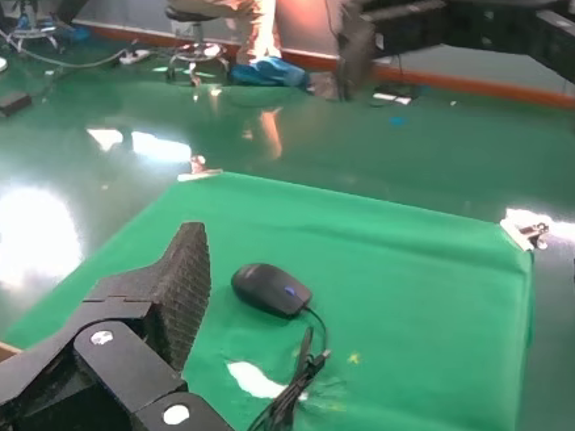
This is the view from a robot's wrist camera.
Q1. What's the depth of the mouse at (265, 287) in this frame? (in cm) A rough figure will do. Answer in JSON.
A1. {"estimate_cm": 70}

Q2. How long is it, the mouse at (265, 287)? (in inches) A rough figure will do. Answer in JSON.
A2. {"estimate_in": 4}

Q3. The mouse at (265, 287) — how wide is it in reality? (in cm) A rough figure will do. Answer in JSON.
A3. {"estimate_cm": 5}

